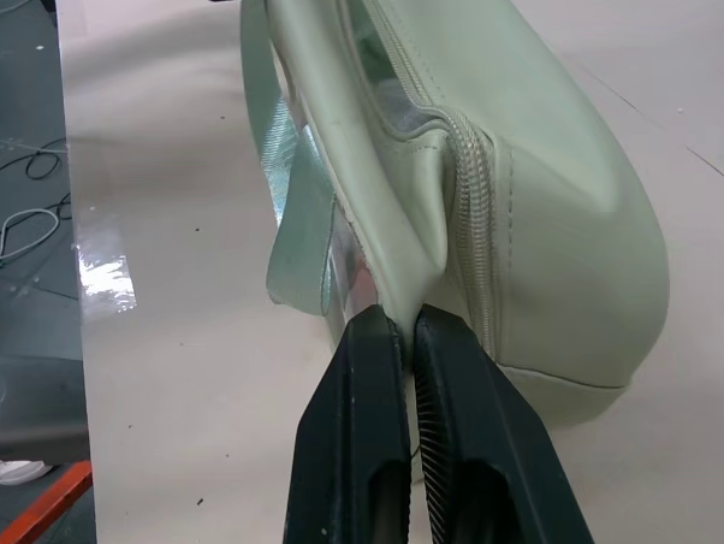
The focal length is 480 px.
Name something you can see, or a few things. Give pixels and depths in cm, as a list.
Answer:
- zipper (479,211): 9.7 cm

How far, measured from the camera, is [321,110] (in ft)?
0.33

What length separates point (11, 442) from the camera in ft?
1.27

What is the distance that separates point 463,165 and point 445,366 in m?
0.04

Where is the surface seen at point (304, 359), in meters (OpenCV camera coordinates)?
(-0.028, 0.043, 0.233)

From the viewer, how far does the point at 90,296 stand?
0.26m

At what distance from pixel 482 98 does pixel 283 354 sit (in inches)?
6.38

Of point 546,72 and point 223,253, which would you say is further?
point 223,253

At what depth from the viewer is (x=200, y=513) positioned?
0.20 meters

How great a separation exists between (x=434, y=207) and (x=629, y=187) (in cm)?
5.2

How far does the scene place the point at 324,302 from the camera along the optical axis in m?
0.17

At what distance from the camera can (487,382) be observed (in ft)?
0.23

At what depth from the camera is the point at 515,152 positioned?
99 millimetres

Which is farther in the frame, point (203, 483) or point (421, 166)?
point (203, 483)

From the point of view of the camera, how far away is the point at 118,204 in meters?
0.31

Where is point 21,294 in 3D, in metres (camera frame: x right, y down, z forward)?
(-0.827, 0.054, 1.126)

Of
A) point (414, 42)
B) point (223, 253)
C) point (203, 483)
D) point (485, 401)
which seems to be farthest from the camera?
point (223, 253)

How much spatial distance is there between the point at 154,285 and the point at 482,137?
22.2cm
